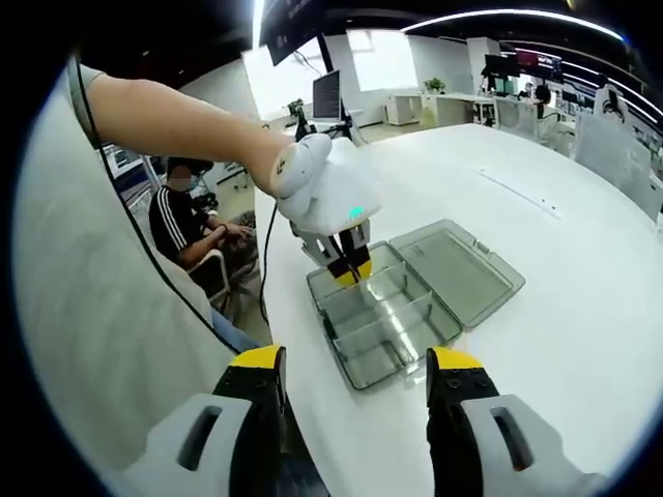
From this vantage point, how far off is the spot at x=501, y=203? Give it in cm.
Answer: The z-distance from the camera to the spot at x=501, y=203 is 37.1 centimeters.
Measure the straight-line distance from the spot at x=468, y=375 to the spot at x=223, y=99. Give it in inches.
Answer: The distance separating the spot at x=468, y=375 and the spot at x=223, y=99 is roughly 189.6 inches.
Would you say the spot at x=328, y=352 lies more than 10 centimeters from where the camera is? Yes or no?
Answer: Yes
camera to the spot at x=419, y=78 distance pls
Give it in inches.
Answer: The depth of the spot at x=419, y=78 is 140.8 inches.
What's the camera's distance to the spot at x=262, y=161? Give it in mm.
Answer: In this image, the depth of the spot at x=262, y=161 is roughly 190 millimeters.
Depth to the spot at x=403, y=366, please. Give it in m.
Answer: The range from the camera to the spot at x=403, y=366 is 0.208 meters.
